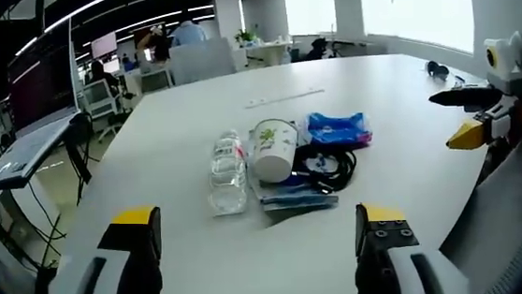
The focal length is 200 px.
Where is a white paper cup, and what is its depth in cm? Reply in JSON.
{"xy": [275, 135], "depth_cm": 28.4}
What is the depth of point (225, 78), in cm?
106.4
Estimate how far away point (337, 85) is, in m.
0.70
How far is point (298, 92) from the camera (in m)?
0.68
